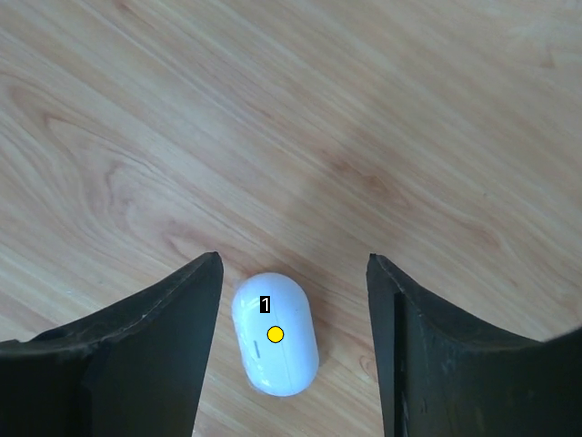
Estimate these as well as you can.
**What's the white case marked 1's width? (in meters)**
0.038 metres

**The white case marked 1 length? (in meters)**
0.065 metres

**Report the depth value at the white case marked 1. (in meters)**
0.191 metres

